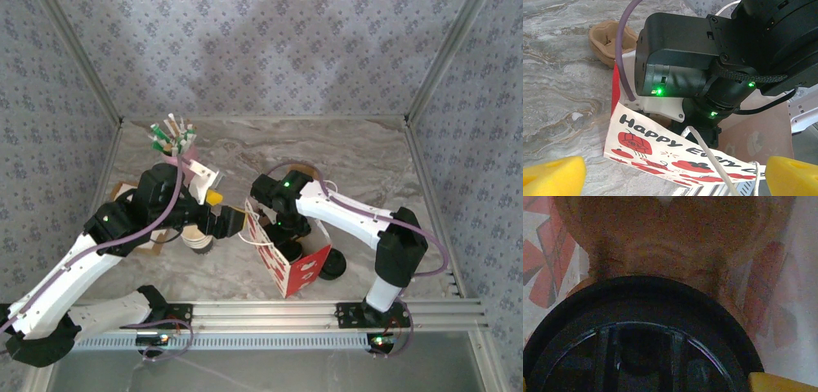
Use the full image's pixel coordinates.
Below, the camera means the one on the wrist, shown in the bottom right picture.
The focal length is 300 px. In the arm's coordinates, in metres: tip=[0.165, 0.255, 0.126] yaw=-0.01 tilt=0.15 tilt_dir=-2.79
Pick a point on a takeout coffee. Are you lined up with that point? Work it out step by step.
Takeout coffee: at (636, 390)
Going straight down, the gripper lands at: (636, 389)
Error right in the image ≈ 0.001 m
Error up in the image ≈ 0.006 m
Image right, in the arm's axes = (cos(yaw), sin(yaw)) = (cos(-0.01), sin(-0.01)) = (1.000, -0.010)
Image up, in the arm's axes = (-sin(yaw), cos(yaw)) = (0.010, 1.000)
Move = error right * image right + error up * image up = 0.001 * (1.000, -0.010) + 0.006 * (0.010, 1.000) = (0.001, 0.006) m
Goal = tip + move = (0.165, 0.255) + (0.001, 0.006) = (0.166, 0.261) m
Distance to move = sqrt(0.001^2 + 0.006^2) = 0.006 m
Lined up (within 0.02 m)? 0.006 < 0.02, so yes
